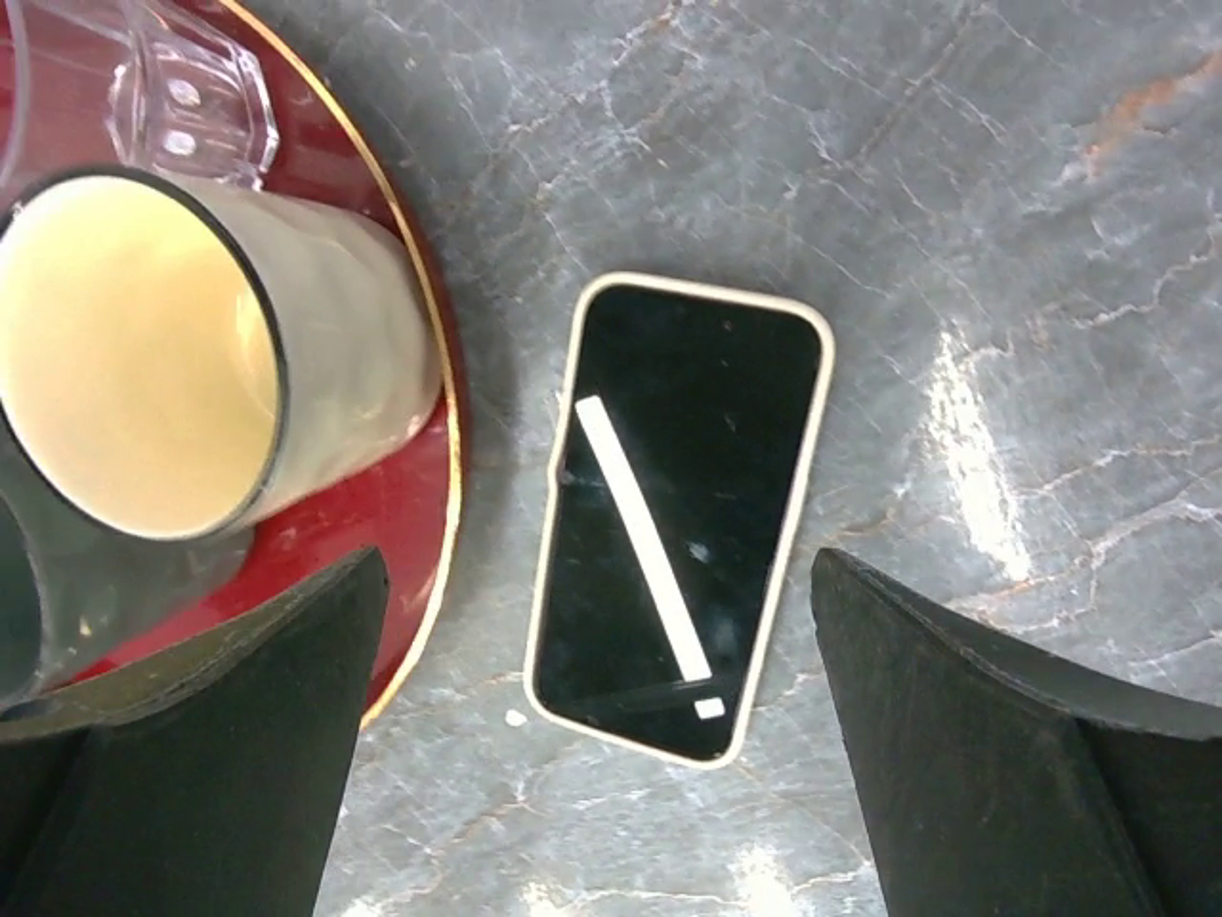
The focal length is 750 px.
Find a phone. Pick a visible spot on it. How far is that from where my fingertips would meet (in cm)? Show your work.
Where the fingertips would meet: at (598, 565), depth ≈ 14.9 cm
Phone: at (694, 396), depth ≈ 21.8 cm
Ahead = object depth - fingertip depth = 21.8 - 14.9 = 6.9 cm
Right of the fingertips ≈ 2.7 cm
Down from the fingertips ≈ -3.9 cm
Total distance = √(ahead² + right² + down²) = √(6.9² + 2.7² + (-3.9)²) = 8.4 cm
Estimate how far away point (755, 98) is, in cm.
20.4
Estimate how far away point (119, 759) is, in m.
0.068
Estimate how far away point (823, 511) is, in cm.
22.5
